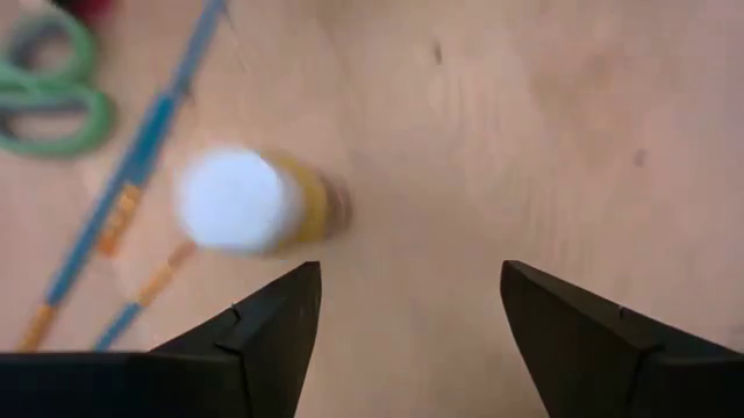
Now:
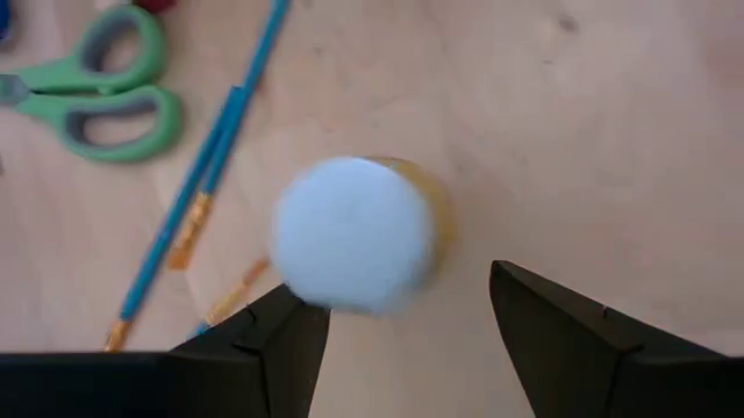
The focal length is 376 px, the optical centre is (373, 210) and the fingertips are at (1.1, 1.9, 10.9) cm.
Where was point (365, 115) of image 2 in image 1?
[279, 120]
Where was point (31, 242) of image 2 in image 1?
out of view
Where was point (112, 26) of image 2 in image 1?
[41, 29]
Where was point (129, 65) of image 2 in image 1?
[59, 66]
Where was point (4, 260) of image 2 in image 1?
out of view
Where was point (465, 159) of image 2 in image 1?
[360, 160]
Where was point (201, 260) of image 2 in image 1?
[130, 247]
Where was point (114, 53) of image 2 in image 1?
[43, 55]
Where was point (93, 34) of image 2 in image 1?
[22, 36]
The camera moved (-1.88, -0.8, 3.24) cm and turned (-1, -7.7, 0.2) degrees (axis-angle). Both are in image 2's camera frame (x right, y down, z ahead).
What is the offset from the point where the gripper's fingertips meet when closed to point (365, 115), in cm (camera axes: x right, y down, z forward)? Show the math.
In image 1: (279, 120)
Lens distortion: small
Without the rotation = (279, 120) rotated by (1, 7.7, -0.2) degrees = (331, 116)
Shift in x = 331 - 365 = -34 px
Pixels from centre = 331 - 373 = -42 px
Depth = (focal length * move right - pixels from centre * move ahead) / shift = (376 * (-1.88) - (-42) * 3.24) / (-34) = (-706.88 - (-136.08)) / (-34) = -570.8 / (-34) = 16.8 cm
Right of the camera = (x - centre x) * depth / focal length = (365 - 373) * 16.8 / 376 = -0.4 cm
Down from the camera = (y - centre y) * depth / focal length = (115 - 210) * 16.8 / 376 = -4.2 cm
From the fingertips = (right, down, depth) - fingertips = (-0.4, -4.2, 16.8) - (1.1, 1.9, 10.9) = (-1.5, -6.1, 5.9) cm
If I closed now, would that point be between the fingertips? no
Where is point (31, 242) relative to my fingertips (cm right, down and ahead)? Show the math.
In image 1: out of view, so can't triangulate
Depth by eye ≈ 21.2 cm
Right of the camera ≈ -19.5 cm
Down from the camera ≈ 1.8 cm
From the fingertips = (right, down, depth) - fingertips = (-19.5, 1.8, 21.2) - (1.1, 1.9, 10.9) = (-20.6, -0.1, 10.3) cm
If I closed now, would that point be between the fingertips? no
